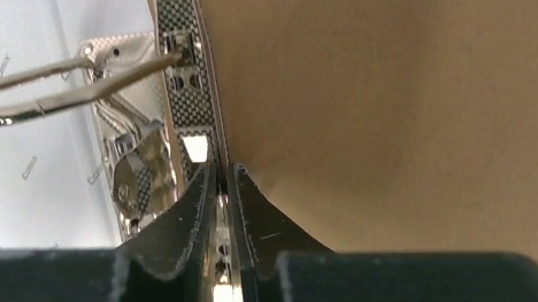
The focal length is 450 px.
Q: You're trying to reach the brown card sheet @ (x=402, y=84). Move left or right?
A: Right.
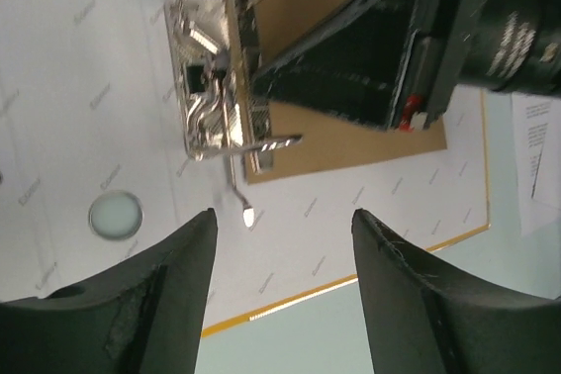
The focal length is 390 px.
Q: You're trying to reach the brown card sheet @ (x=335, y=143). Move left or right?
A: Right.
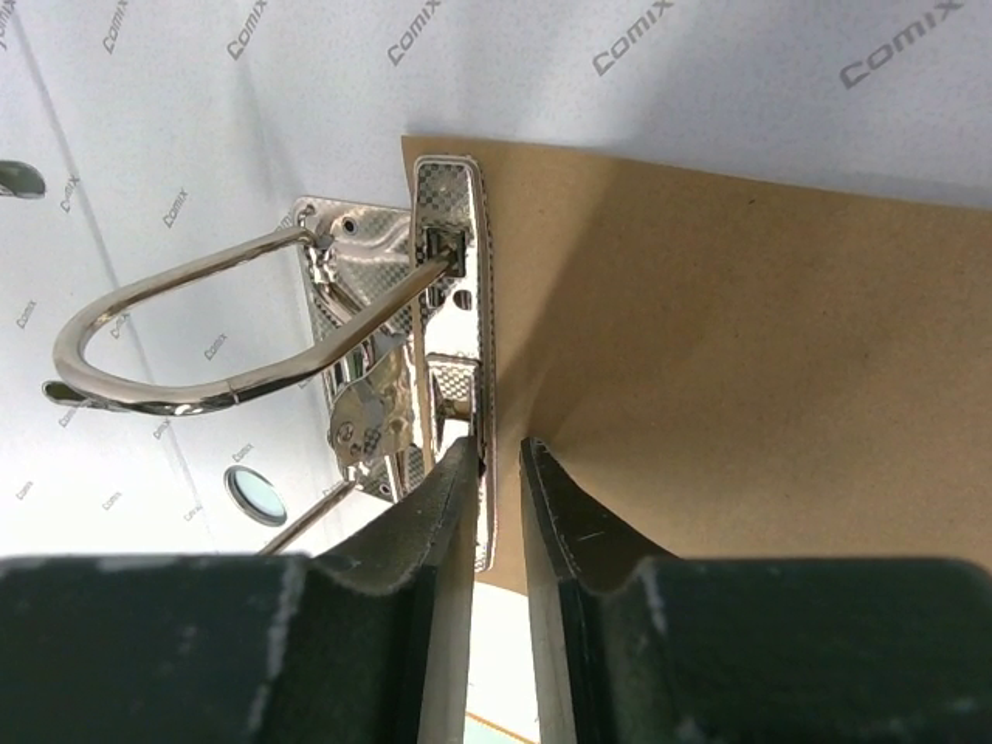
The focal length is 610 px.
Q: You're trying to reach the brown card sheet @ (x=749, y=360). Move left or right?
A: Right.
